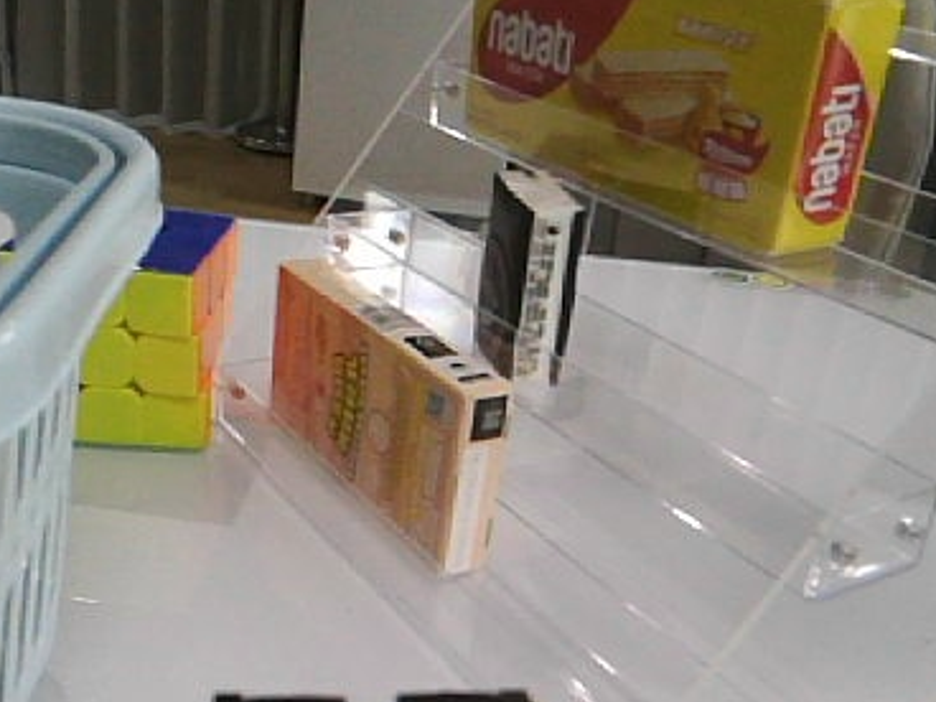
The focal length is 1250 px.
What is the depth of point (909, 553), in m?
0.400
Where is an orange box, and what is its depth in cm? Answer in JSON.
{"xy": [382, 400], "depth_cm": 51.9}
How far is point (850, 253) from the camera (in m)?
0.451
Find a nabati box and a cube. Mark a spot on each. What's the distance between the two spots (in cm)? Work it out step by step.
Nabati box: pixel (675, 72), depth ≈ 46.9 cm
Cube: pixel (153, 326), depth ≈ 55.5 cm
Difference in the image plane ≈ 22.5 cm
Depth difference = 55.5 - 46.9 = 8.6 cm
Total distance = sqrt(difference in the image plane^2 + depth difference^2) = sqrt(22.5^2 + 8.6^2) = 24.1 cm
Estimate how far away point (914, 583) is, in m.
0.544
